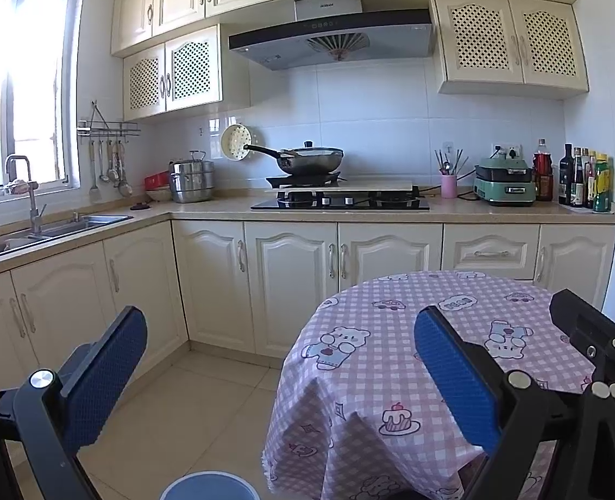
<question>Depth of the spot at x=139, y=383 from the viewer, in cm? Number only.</question>
<answer>136</answer>
<question>Depth check: which is nearer the camera, the spot at x=485, y=179 or the spot at x=248, y=308?</question>
<answer>spot at x=485, y=179</answer>
<question>How far apart, point to point, are the spot at x=485, y=179 and the spot at x=371, y=123, in cm? Number only.</question>
<answer>70</answer>
<question>The spot at x=371, y=123 is less than 400 cm from camera, true?</question>
<answer>yes</answer>
<question>Can you measure the spot at x=139, y=383 to the spot at x=478, y=158, in cm? Number only.</question>
<answer>203</answer>
<question>Given the spot at x=150, y=168 and the spot at x=175, y=275, return the one closer to the camera.</question>
<answer>spot at x=175, y=275</answer>
<question>distance camera the spot at x=478, y=158
In cm, please. Number only.</question>
<answer>157</answer>
<question>Give an estimate of the distance between the spot at x=150, y=168 and the spot at x=175, y=275. In cm, please. Number only.</question>
<answer>92</answer>
